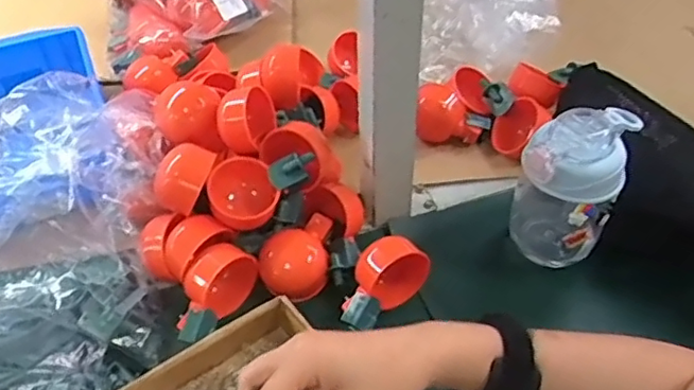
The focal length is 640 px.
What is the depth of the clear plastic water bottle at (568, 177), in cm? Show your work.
Edge pixels: (594, 108), (543, 266)
Physical size: about 14.8 cm
Size in the image = sqrt((594 - 543)^2 + (266 - 108)^2) = 166 px
Distance = focal length * physical size / size in the image = 640 * 14.8 / 166 = 57.1 cm
